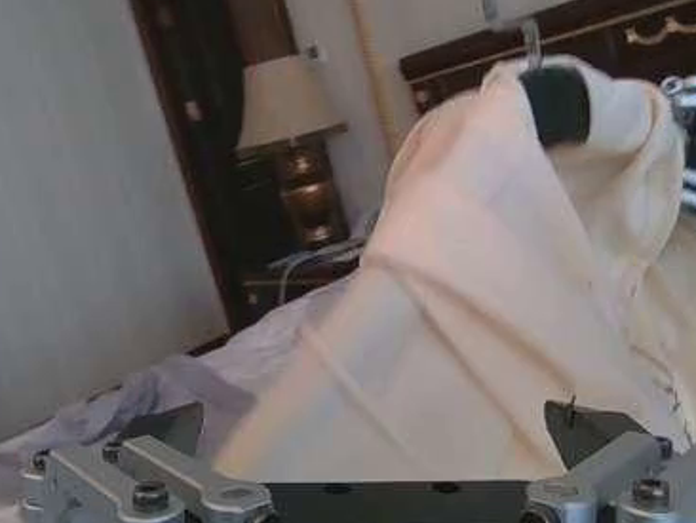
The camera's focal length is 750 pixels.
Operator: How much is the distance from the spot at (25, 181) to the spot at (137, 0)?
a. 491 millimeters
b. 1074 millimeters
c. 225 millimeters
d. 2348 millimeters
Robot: b
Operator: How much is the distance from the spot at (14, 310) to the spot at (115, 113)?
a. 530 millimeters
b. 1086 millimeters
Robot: b
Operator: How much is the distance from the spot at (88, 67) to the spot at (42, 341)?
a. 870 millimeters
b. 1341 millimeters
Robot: b
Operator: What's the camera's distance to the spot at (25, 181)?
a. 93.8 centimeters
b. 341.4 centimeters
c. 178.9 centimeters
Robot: b
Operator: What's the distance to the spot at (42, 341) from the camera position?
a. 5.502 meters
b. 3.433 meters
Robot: b
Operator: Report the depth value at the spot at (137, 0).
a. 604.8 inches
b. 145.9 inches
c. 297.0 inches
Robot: b
